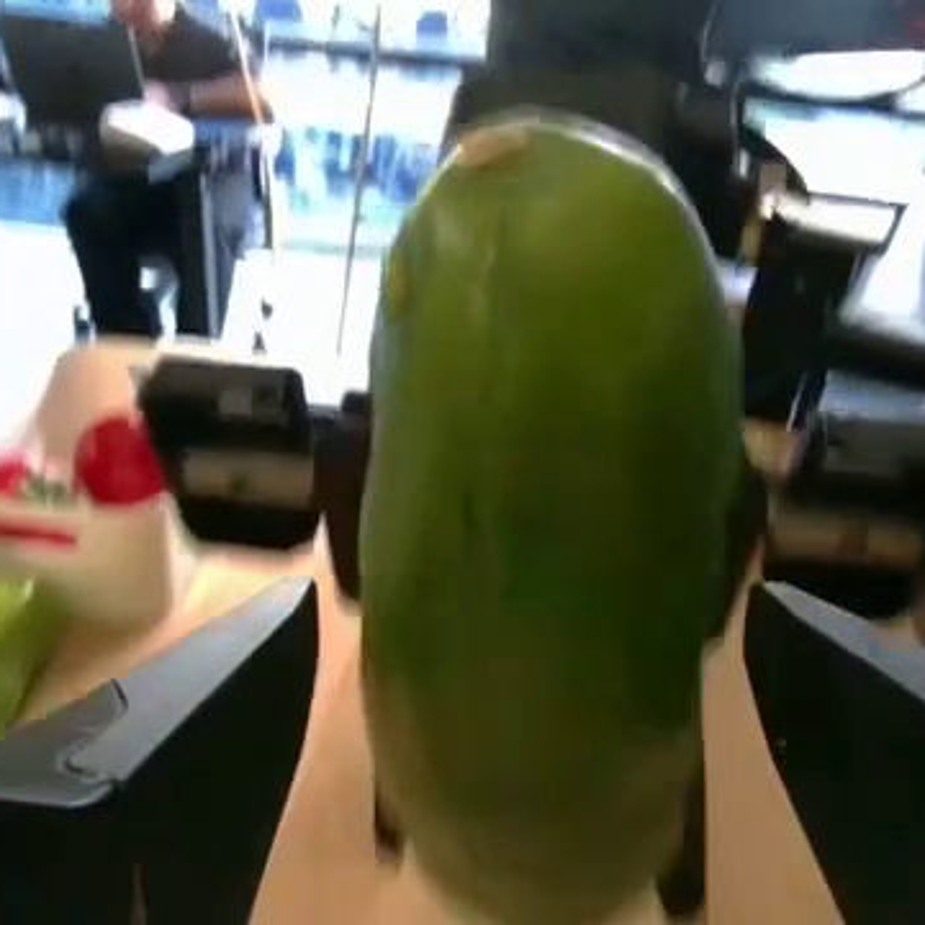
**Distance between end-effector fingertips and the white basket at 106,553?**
about 37.6 centimeters

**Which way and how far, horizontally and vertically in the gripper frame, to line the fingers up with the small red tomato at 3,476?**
left by 26.5 centimeters; down by 10.2 centimeters

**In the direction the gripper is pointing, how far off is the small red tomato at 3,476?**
about 32.8 centimeters

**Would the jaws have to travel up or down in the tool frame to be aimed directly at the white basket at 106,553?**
down

